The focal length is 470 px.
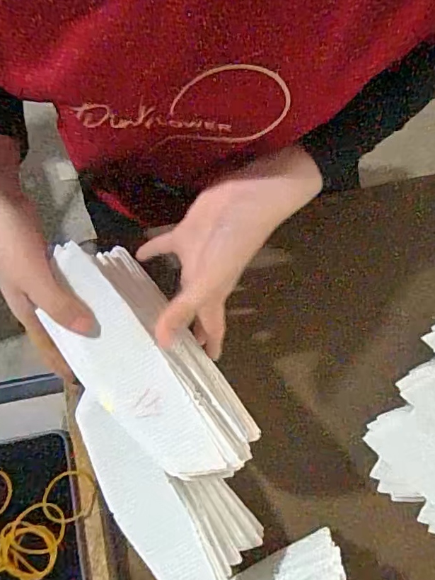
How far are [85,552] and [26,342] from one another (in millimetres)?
820

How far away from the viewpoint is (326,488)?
417mm

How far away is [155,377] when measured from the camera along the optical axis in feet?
1.062

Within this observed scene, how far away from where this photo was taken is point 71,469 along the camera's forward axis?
1.355 feet

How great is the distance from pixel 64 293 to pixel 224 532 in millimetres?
222

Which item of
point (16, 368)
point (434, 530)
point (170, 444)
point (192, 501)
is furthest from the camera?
point (16, 368)

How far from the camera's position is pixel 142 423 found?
0.323 meters

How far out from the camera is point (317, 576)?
0.360m

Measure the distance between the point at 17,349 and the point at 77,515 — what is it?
81.7 centimetres

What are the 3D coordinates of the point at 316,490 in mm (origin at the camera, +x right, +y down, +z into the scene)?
(88, 177, 418)

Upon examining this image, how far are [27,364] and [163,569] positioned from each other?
0.883 meters

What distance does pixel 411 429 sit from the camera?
1.337 feet

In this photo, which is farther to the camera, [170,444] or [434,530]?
[434,530]

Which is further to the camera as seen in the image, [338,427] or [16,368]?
[16,368]

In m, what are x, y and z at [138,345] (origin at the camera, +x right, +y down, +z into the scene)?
(-0.055, 0.038, 0.326)

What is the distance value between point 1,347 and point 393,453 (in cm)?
98.9

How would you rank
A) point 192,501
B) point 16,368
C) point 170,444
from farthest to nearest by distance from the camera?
point 16,368 → point 192,501 → point 170,444

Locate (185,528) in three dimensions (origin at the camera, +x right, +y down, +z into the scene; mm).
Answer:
(-23, 173, 346)

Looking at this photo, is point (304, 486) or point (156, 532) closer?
point (156, 532)

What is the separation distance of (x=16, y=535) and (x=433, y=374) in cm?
37.9

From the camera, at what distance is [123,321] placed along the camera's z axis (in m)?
0.327

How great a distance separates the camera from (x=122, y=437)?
351 mm

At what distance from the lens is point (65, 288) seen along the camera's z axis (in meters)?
0.323
